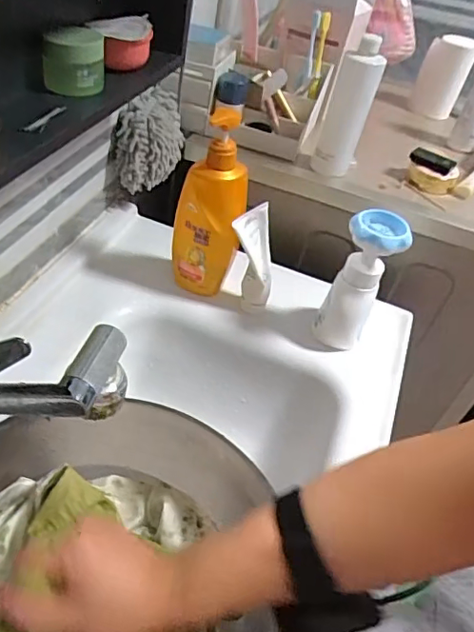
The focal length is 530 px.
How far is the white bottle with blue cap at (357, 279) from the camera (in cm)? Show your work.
Edges: (393, 212), (320, 342)
True size ≈ 19.4 cm
Size in pixels = √((393 − 320)² + (342 − 212)²) = 149 px
Depth = focal length × true size / size in pixels = 530 × 19.4 / 149 = 69.0 cm
